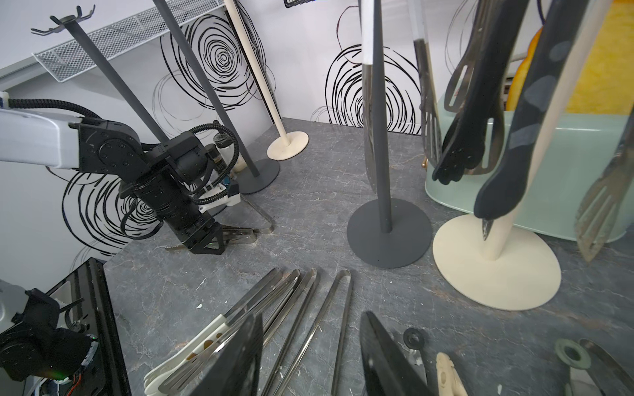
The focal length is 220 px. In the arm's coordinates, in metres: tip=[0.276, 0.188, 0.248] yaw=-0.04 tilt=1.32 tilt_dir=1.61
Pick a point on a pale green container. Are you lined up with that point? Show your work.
Pale green container: pixel (562, 193)
Going straight down, the gripper lands: below the image
Offset right in the image ≈ 0.256 m
Offset up in the image ≈ 0.159 m
Image right, in the arm's axes = (cos(yaw), sin(yaw)) = (cos(-0.04), sin(-0.04)) = (0.999, -0.040)
Image up, in the arm's axes = (-sin(yaw), cos(yaw)) = (0.040, 0.999)
Move = offset right * image right + offset up * image up = 0.256 * (0.999, -0.040) + 0.159 * (0.040, 0.999) = (0.262, 0.149) m
Target = tip + move = (0.276, 0.188) + (0.262, 0.149) = (0.538, 0.337) m
Distance to move = sqrt(0.262^2 + 0.149^2) = 0.301 m
Lined up (within 0.02 m)? 0.301 >= 0.02, so no
